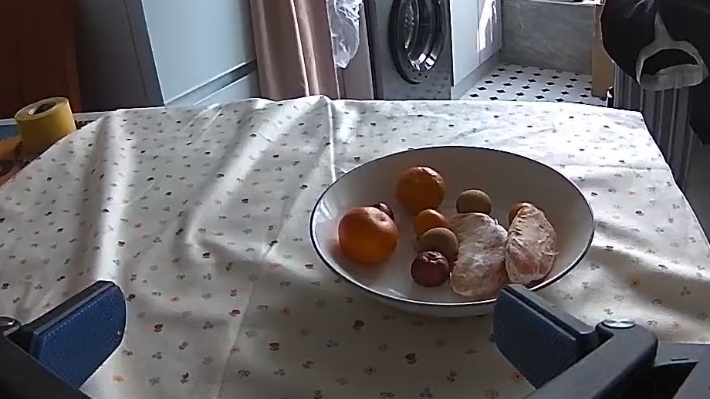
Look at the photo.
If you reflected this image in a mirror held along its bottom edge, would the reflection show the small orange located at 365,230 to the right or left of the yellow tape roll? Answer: right
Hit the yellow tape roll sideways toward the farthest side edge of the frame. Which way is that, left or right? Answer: right
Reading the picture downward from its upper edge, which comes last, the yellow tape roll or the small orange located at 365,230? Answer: the small orange
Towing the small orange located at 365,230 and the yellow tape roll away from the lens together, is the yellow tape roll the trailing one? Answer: no
